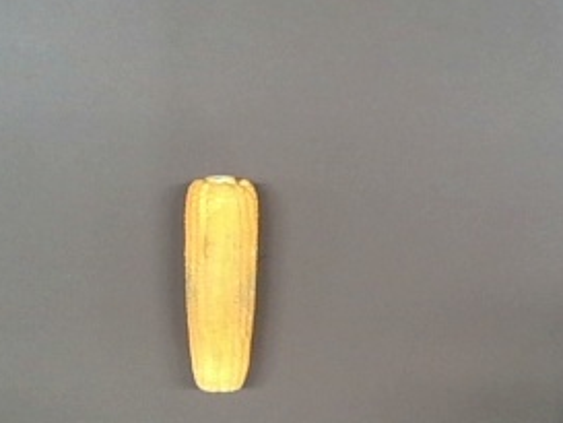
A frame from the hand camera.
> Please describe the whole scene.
A single yellow object shaped like an ear of corn lies on a plain grey surface. It tapers toward the bottom of the photo and has ridges running along its length. The rest of the surface is empty.
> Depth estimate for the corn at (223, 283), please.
55.4cm
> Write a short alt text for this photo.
A yellow, corn-shaped object lying alone on a plain grey surface.
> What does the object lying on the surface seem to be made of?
It looks like molded plastic or a similar material, though it's hard to be certain from the photo.
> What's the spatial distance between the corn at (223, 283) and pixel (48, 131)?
17.2cm
